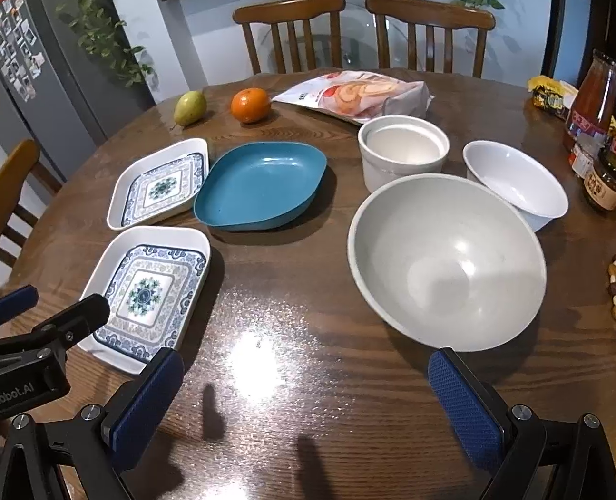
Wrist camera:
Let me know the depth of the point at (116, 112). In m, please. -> 1.038
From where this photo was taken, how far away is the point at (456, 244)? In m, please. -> 0.220
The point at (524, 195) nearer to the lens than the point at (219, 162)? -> yes
